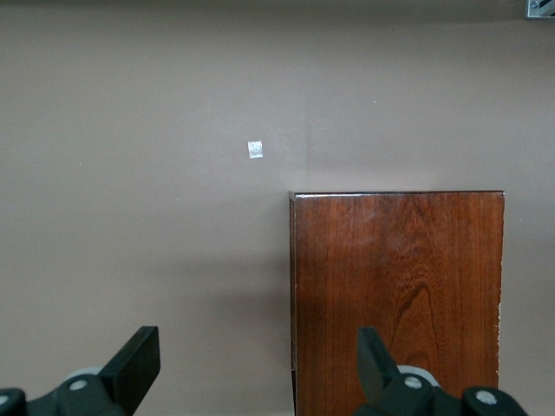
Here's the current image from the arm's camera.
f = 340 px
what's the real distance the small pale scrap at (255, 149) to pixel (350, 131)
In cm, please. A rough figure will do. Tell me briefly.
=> The estimated distance from pixel (350, 131) to the small pale scrap at (255, 149) is 18 centimeters.
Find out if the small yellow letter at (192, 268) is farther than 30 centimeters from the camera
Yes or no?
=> I don't see the small yellow letter anywhere in the frame.
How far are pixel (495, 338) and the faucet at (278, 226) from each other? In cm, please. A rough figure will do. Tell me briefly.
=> No faucet in view, so I can't say.
